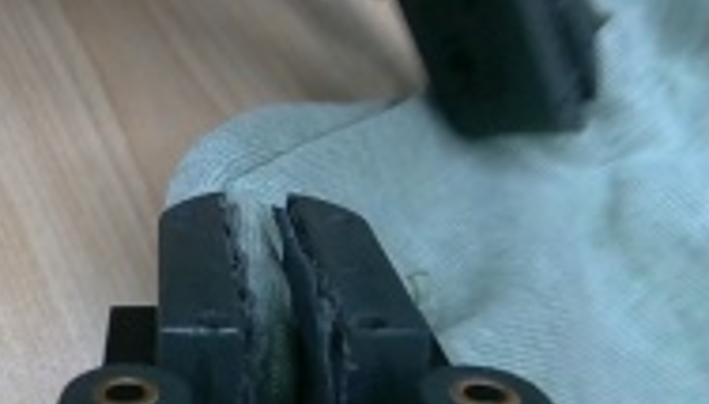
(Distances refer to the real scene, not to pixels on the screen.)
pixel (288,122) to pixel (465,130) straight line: 3.5 cm
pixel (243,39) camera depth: 18.8 cm
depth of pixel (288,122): 16.5 cm
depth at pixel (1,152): 15.7 cm
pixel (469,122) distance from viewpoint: 16.6 cm
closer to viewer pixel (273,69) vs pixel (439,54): pixel (439,54)
